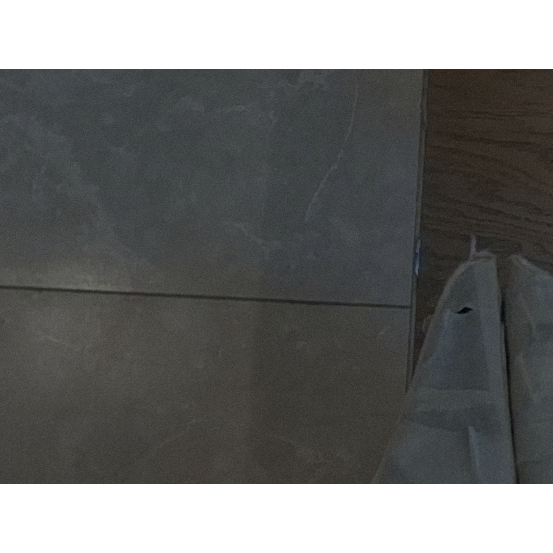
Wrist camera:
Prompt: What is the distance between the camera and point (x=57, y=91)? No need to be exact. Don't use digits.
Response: Seventy-one centimetres.

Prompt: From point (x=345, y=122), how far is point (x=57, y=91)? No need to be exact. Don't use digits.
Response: Twenty-seven centimetres.

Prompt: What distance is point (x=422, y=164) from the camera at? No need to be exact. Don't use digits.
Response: Sixty-two centimetres.

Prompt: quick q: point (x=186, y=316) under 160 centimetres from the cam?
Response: Yes.

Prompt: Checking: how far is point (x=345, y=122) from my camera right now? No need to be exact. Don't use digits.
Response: Sixty-four centimetres.

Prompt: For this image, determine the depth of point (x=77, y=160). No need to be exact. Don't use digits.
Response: Sixty-nine centimetres.

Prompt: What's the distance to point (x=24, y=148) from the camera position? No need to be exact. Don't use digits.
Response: Seventy-one centimetres.

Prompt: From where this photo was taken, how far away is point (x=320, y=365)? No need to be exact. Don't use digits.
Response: Sixty-one centimetres.

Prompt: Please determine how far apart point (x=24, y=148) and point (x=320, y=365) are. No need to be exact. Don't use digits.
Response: Thirty-four centimetres.

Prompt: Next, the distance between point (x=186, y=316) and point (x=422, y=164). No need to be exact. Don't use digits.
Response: Twenty-five centimetres.

